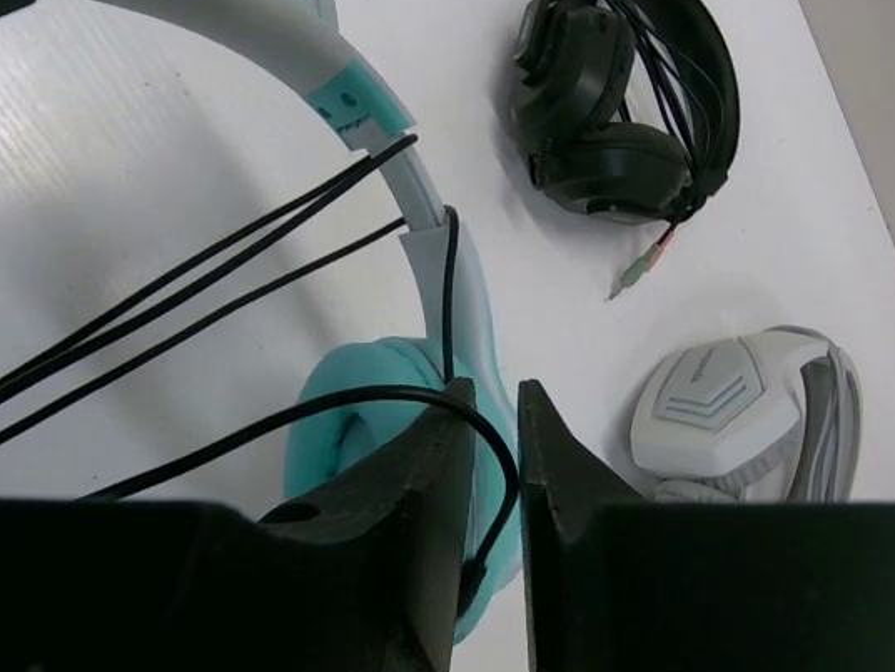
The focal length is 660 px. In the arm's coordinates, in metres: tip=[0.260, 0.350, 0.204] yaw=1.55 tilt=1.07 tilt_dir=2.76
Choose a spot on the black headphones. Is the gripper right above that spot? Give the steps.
Black headphones: pixel (596, 166)
Where the gripper would land: (291, 375)
Error right in the picture: about 0.138 m
Error up in the picture: about 0.110 m
Picture right, in the arm's axes = (cos(yaw), sin(yaw)) = (cos(1.55), sin(1.55)) = (0.021, 1.000)
Picture up, in the arm's axes = (-sin(yaw), cos(yaw)) = (-1.000, 0.021)
Move = error right * picture right + error up * picture up = 0.138 * (0.021, 1.000) + 0.110 * (-1.000, 0.021) = (-0.107, 0.140) m
Target = tip + move = (0.260, 0.350) + (-0.107, 0.140) = (0.153, 0.490) m
Distance to move = sqrt((-0.107)^2 + 0.140^2) = 0.176 m
Lined up (within 0.02 m)? 0.176 >= 0.02, so no
